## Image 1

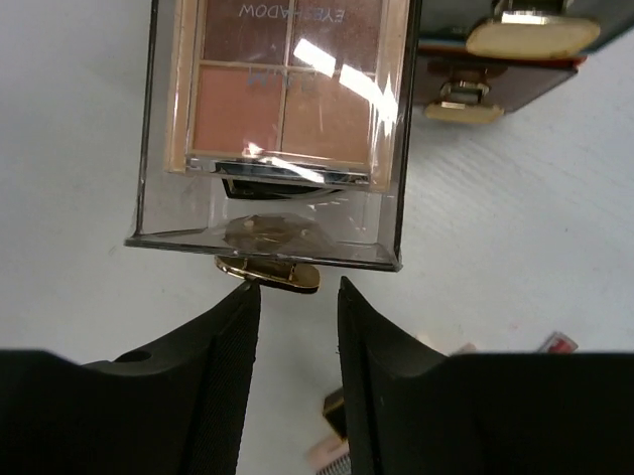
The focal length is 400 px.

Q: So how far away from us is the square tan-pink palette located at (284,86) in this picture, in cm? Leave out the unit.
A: 11.1
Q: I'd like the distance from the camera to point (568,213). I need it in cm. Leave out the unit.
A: 24.2
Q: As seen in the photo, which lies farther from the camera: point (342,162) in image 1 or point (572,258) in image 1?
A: point (572,258) in image 1
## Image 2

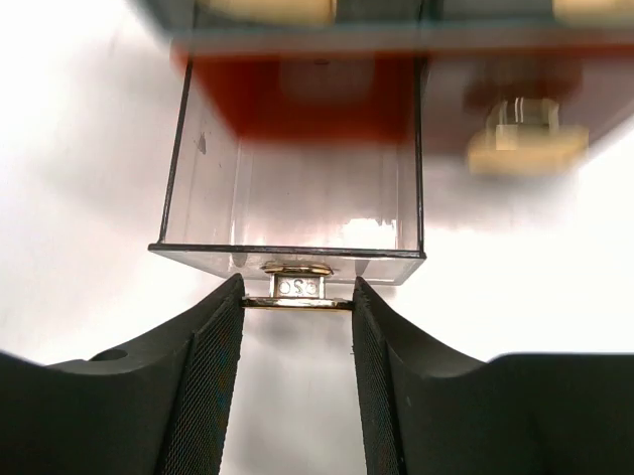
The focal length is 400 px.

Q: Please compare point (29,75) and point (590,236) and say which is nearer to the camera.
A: point (590,236)
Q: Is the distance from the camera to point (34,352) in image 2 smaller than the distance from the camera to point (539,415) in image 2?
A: No.
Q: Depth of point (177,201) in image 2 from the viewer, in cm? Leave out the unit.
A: 13.1
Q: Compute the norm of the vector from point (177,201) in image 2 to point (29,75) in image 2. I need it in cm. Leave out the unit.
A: 17.3
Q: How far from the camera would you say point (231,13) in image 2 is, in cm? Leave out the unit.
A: 11.0
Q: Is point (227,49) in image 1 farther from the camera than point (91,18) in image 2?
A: No.
